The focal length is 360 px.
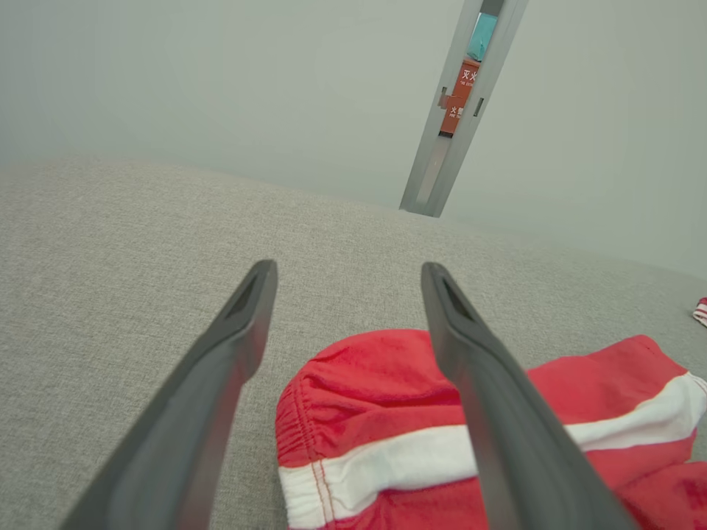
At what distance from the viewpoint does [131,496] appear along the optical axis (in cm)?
5.0

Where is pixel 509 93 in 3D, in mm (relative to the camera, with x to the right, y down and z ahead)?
(294, -325, 675)

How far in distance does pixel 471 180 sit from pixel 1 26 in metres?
0.948

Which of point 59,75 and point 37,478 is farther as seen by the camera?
point 59,75

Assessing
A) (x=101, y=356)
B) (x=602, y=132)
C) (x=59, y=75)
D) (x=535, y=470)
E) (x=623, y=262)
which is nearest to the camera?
(x=535, y=470)

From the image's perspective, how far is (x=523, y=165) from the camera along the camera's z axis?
2.476 ft

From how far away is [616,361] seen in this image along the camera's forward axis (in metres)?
0.245

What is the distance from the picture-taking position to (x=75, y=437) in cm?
17.3

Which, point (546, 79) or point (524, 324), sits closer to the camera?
point (524, 324)

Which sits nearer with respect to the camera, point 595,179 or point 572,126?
point 572,126

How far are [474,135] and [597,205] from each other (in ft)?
1.130

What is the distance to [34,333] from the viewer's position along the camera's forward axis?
0.683ft

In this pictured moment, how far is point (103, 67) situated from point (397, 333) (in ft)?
2.501

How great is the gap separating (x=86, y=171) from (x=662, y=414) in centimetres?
54.7

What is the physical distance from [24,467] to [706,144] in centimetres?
113.1

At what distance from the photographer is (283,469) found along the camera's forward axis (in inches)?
5.65

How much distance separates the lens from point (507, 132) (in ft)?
2.354

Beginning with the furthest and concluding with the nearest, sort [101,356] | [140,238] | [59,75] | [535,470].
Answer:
[59,75], [140,238], [101,356], [535,470]

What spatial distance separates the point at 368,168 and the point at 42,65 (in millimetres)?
657

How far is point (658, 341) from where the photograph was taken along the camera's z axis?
0.354 meters

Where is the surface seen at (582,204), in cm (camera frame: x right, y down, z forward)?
(51.0, -13.6, 81.2)

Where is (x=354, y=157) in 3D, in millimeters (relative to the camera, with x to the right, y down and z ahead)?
(2, -223, 742)

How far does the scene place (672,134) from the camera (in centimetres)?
72.9
